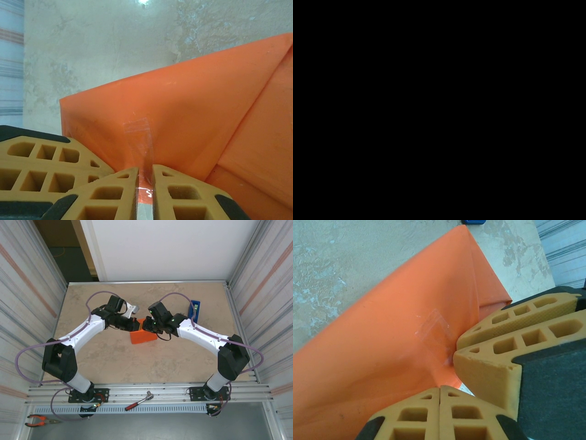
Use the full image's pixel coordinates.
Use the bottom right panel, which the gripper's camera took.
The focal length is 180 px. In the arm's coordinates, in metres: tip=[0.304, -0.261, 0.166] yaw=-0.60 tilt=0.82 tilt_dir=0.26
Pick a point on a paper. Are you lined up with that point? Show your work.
Paper: at (384, 339)
Going straight down, the gripper lands at: (367, 369)
Gap right in the picture ≈ -0.029 m, after correcting for the viewing angle (in raw pixels, the point is right of the landing spot)
Gap up in the picture ≈ 0.027 m
Picture right, in the arm's axes = (cos(yaw), sin(yaw)) = (cos(-0.60), sin(-0.60)) = (0.825, -0.565)
Picture up, in the arm's axes = (-sin(yaw), cos(yaw)) = (0.565, 0.825)
Move = gap right × picture right + gap up × picture up = -0.029 × (0.825, -0.565) + 0.027 × (0.565, 0.825) = (-0.009, 0.039) m
New position = tip + move = (0.304, -0.261) + (-0.009, 0.039) = (0.295, -0.222) m
Length of the move = √((-0.009)² + 0.039²) = 0.040 m
Lined up (within 0.02 m)? 0.040 ≥ 0.02, so no
